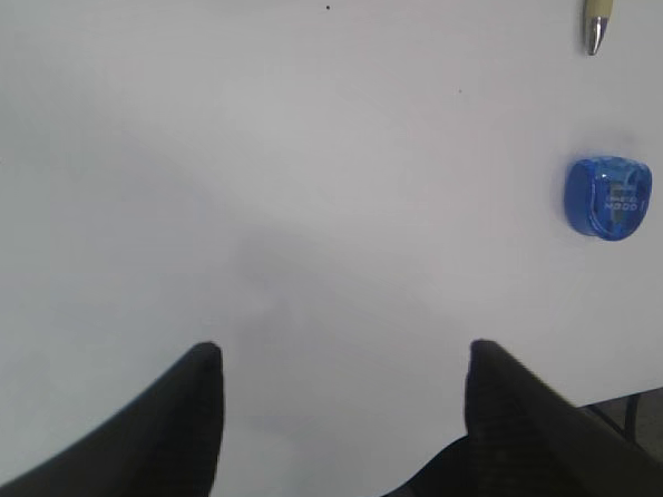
Question: The blue pencil sharpener at (610,198) and the surface at (368,296): distance? Measure in cm. Reply in plain English.
Answer: Approximately 12.2 centimetres.

Question: Tell me if the blue pencil sharpener at (610,198) is nearer to the camera than 10 centimetres. Return a boolean.
Answer: False

Question: What's the straight distance from the surface at (60,388) over to the surface at (139,276)? Measure in cm. Reply in plain English.
Answer: 5.9 centimetres or so.

Question: Estimate the distance from the camera to the surface at (139,276). Measure in cm. Reply in plain English.
Answer: Looks like 23.9 centimetres.

Question: What's the depth to the surface at (81,426)? Measure in cm. Reply in plain English.
Answer: The camera is 24.8 centimetres from the surface at (81,426).

Question: Quick one: depth of the surface at (535,56)? Measure in cm. Reply in plain English.
Answer: About 25.7 centimetres.

Question: Is it the case that the surface at (303,107) is closer to the camera than the surface at (347,436)? Return a boolean.
Answer: True

